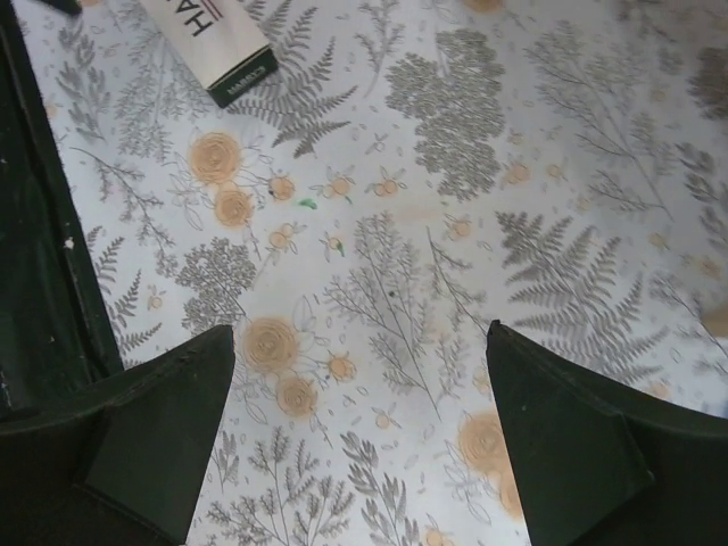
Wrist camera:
How far forward, along the gripper's axis, is the box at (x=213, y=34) from the tips of the jaws?
(1) 0.246m (2) 0.537m
-> 1
Give the lateral move that would center the gripper on the box.
(1) right: 0.105m (2) left: 0.105m
-> 2
